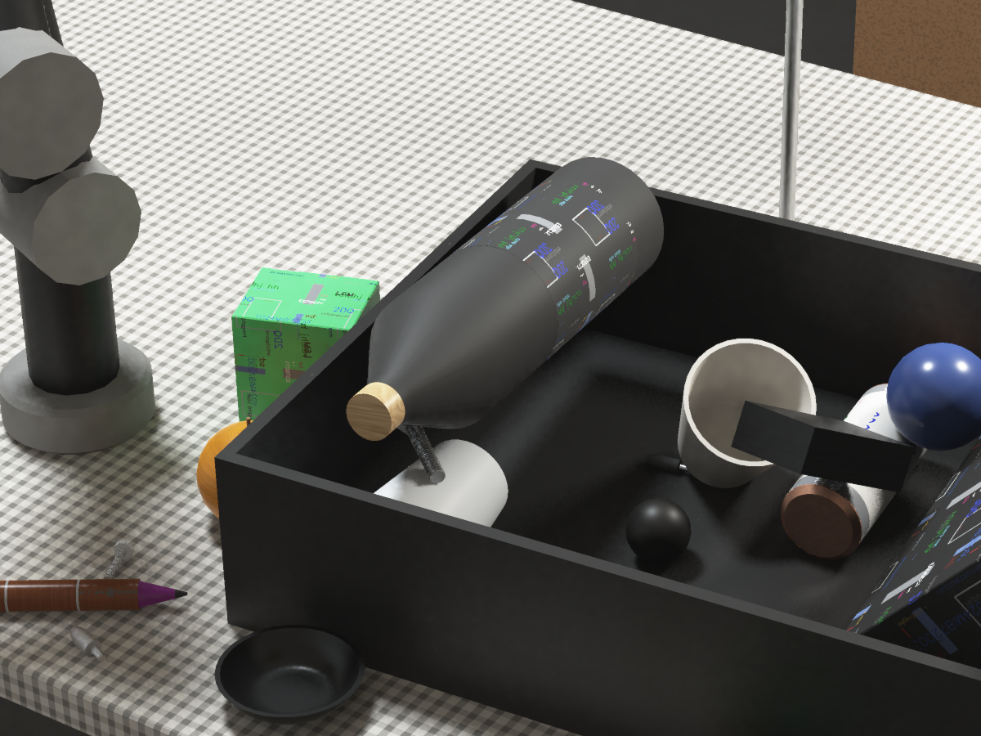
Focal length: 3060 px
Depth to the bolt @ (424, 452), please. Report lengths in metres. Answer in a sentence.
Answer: From the look of it, the bolt @ (424, 452) is 1.83 meters from the camera.
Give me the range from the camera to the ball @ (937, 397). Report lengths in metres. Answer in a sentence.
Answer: From the look of it, the ball @ (937, 397) is 1.86 meters from the camera.
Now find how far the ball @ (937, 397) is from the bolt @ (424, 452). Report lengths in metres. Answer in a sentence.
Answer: The real-world distance between the bolt @ (424, 452) and the ball @ (937, 397) is approximately 0.31 meters.
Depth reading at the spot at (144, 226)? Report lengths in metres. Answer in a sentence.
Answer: The spot at (144, 226) appears at a camera distance of 2.24 meters.
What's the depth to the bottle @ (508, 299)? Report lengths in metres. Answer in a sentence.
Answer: The camera sees the bottle @ (508, 299) at a depth of 1.83 meters.
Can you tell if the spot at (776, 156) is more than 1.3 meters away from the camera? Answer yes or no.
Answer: yes
